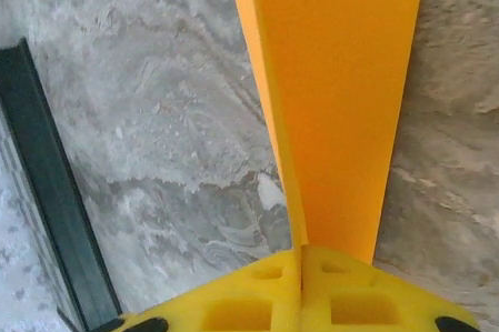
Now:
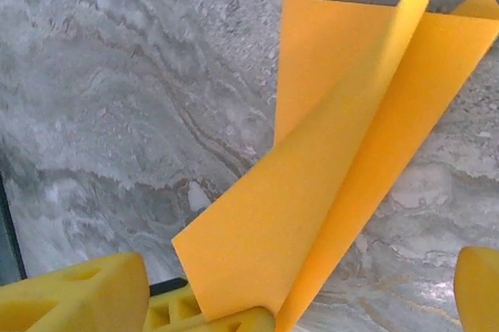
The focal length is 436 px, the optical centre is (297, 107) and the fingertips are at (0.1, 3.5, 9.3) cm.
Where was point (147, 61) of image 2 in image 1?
[193, 37]
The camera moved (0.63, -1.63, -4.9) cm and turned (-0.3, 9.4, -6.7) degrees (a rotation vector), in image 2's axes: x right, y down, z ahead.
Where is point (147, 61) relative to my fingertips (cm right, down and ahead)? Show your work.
In image 1: (193, 37)
Lens distortion: small
Corrected for the turn = (193, 37) rotated by (0.3, -9.4, 6.7) degrees = (123, 14)
Parallax in y = 14 - 61 = -47 px
Pixels from centre = 14 - 107 = -93 px
Depth = (focal length × move down - pixels from centre × move ahead) / parallax = (436 × (-1.63) - (-93) × (-4.9)) / (-47) = (-710.68 - 455.7) / (-47) = -1166.38 / (-47) = 24.8 cm
Right of the camera = (x - centre x) × depth / focal length = (147 - 297) × 24.8 / 436 = -8.5 cm
Down from the camera = (y - centre y) × depth / focal length = (61 - 107) × 24.8 / 436 = -2.6 cm
Offset = (right, down, depth) - fingertips = (-8.5, -2.6, 24.8) - (0.1, 3.5, 9.3) = (-8.6, -6.1, 15.5) cm
Between the fingers? no
